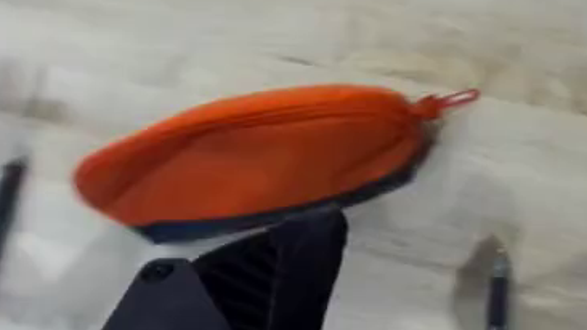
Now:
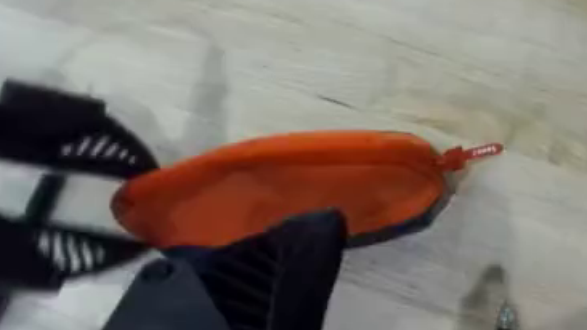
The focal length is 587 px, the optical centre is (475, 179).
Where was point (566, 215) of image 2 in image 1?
[551, 157]
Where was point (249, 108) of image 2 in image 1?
[208, 76]
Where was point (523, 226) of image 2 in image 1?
[508, 173]
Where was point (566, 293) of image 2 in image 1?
[558, 237]
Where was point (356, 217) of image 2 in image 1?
[333, 176]
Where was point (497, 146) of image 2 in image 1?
[474, 92]
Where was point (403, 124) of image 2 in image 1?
[372, 78]
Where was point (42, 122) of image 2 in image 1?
moved
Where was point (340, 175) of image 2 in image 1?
[309, 133]
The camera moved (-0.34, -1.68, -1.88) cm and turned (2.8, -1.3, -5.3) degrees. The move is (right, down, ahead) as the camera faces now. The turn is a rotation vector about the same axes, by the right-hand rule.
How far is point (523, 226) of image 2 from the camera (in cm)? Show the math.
Match in image 1: (508, 173)
Lens distortion: small
With the camera's turn undone = (508, 173) rotated by (-2.8, 1.3, 5.3) degrees = (520, 205)
Parallax in y = 205 - 226 = -21 px
Pixels from centre = 205 - 179 = 26 px
Depth = (focal length * move down - pixels from centre * move ahead) / parallax = (587 * (-1.68) - 26 * (-1.88)) / (-21) = (-986.16 - (-48.88)) / (-21) = -937.28 / (-21) = 44.6 cm
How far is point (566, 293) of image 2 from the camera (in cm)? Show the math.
Match in image 1: (558, 237)
Lens distortion: small
With the camera's turn undone = (558, 237) rotated by (-2.8, 1.3, 5.3) degrees = (565, 274)
Parallax in y = 274 - 293 = -19 px
Pixels from centre = 274 - 179 = 95 px
Depth = (focal length * move down - pixels from centre * move ahead) / parallax = (587 * (-1.68) - 95 * (-1.88)) / (-19) = (-986.16 - (-178.6)) / (-19) = -807.56 / (-19) = 42.5 cm
